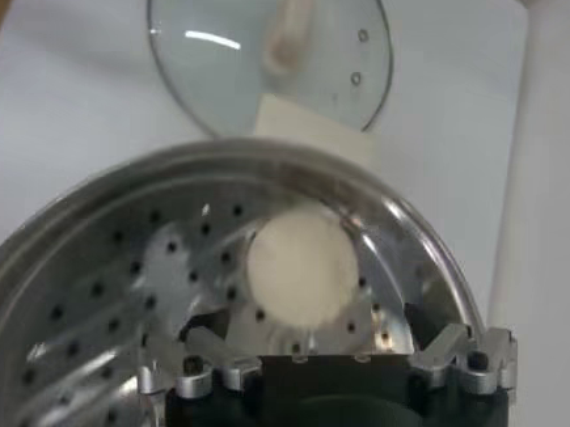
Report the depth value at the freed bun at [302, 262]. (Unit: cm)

30.1cm or so.

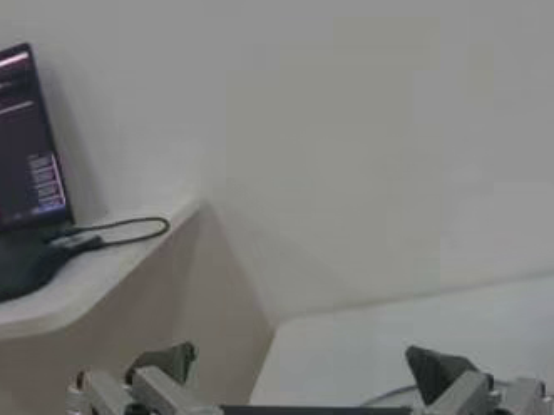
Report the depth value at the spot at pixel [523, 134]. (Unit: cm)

66.2cm or so.

